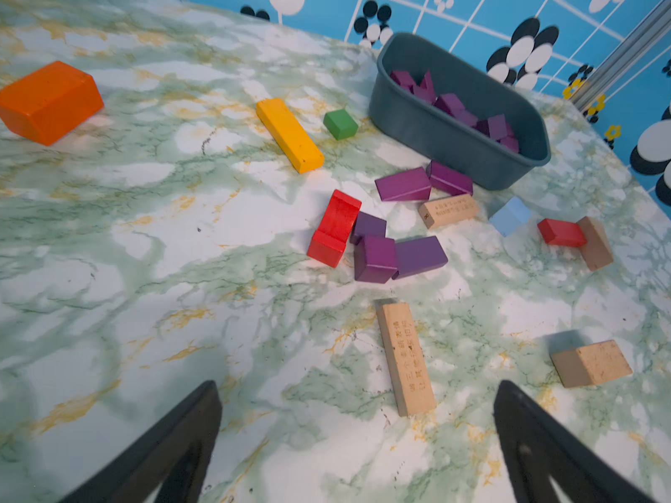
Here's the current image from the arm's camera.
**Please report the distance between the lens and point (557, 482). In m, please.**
approximately 0.066 m

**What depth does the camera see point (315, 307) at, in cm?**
approximately 23.3 cm

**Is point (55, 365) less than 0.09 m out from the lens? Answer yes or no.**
no

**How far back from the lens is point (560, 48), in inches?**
approximately 21.8 in

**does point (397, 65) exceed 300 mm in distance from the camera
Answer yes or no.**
yes

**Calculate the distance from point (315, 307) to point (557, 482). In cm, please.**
approximately 18.0 cm

